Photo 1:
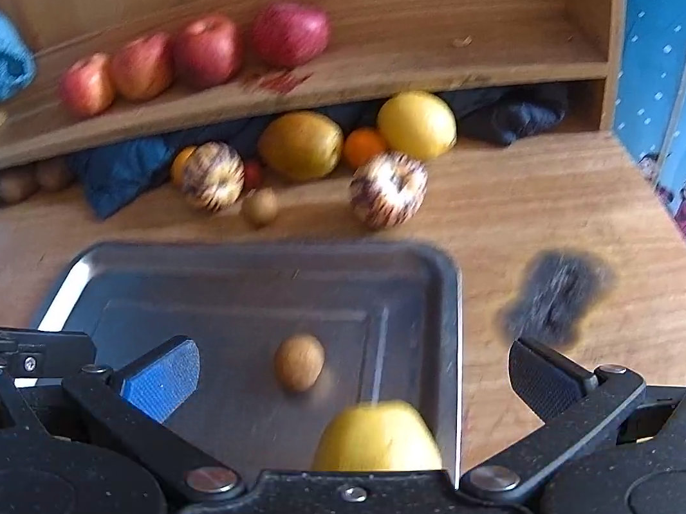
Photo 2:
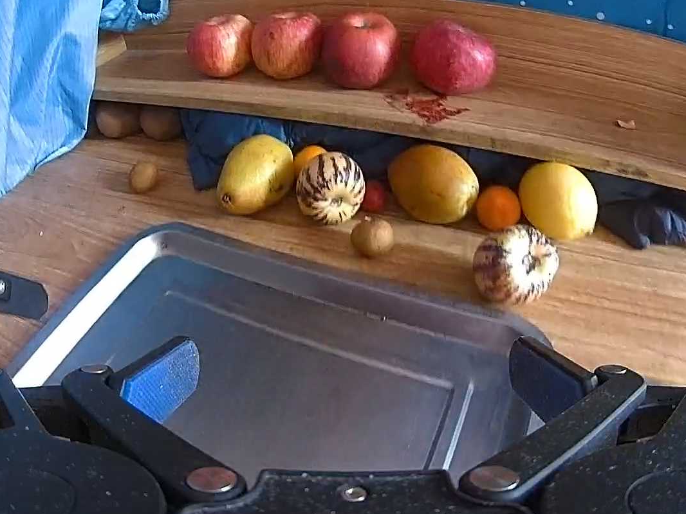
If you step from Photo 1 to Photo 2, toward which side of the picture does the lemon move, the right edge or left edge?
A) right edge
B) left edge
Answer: A
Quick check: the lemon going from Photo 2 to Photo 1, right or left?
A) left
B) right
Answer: A
